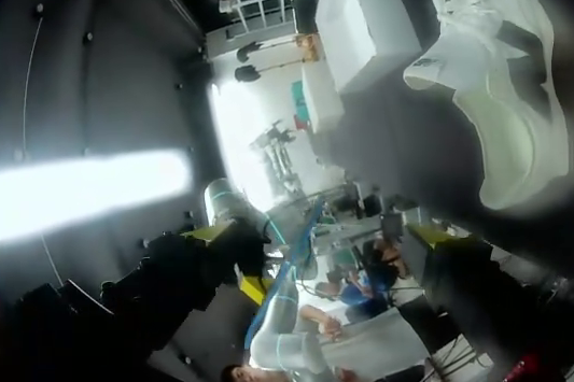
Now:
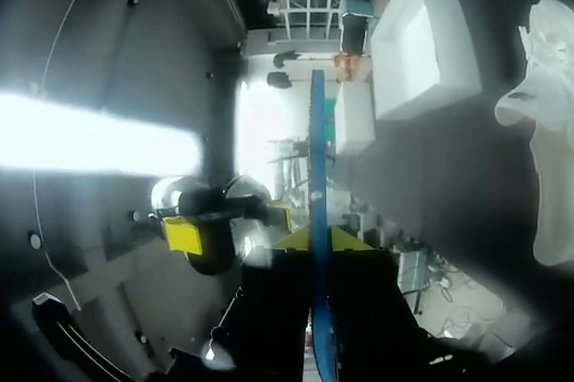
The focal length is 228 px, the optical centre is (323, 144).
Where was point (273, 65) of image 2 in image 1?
[237, 60]
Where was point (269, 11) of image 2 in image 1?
[222, 9]
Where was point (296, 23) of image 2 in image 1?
[251, 14]
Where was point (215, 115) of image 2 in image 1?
[194, 124]
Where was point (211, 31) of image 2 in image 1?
[170, 45]
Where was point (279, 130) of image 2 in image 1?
[258, 122]
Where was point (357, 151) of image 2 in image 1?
[332, 126]
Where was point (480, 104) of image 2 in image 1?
hidden
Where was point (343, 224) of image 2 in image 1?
[342, 196]
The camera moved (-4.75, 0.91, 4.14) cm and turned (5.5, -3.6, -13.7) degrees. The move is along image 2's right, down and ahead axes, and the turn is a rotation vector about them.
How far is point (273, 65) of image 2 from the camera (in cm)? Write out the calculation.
Same point in image 1: (237, 60)
Lens distortion: too large to triangulate
Estimated depth ≈ 479.3 cm
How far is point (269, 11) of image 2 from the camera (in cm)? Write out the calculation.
Same point in image 1: (222, 9)
Lens distortion: too large to triangulate
Estimated depth ≈ 361.5 cm
